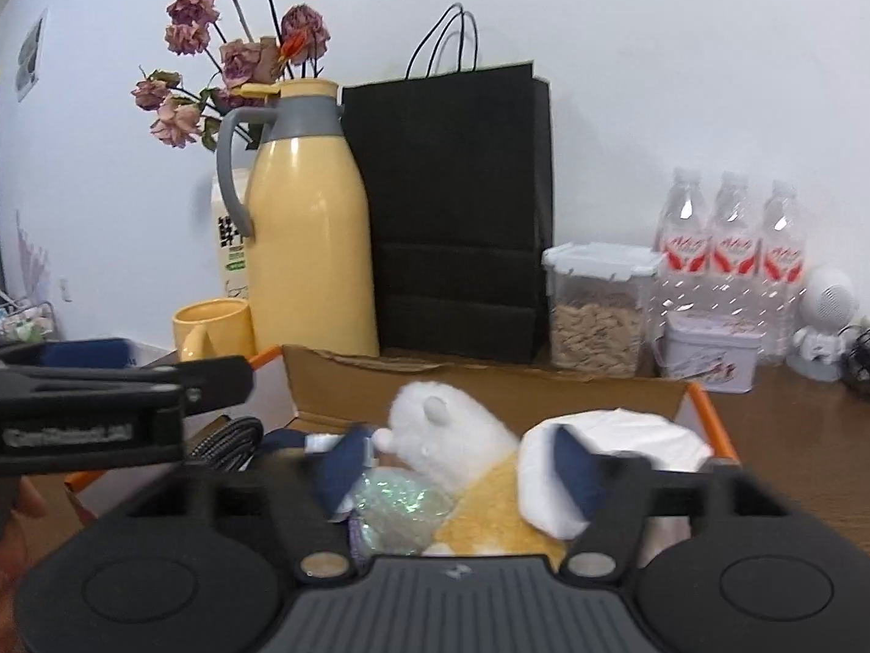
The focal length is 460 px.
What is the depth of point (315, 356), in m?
0.357
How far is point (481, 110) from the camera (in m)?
0.445
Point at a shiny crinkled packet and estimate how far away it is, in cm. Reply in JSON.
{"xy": [399, 508], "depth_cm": 20.6}
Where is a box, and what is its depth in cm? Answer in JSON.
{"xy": [600, 284], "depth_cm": 43.4}
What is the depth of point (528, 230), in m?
0.463
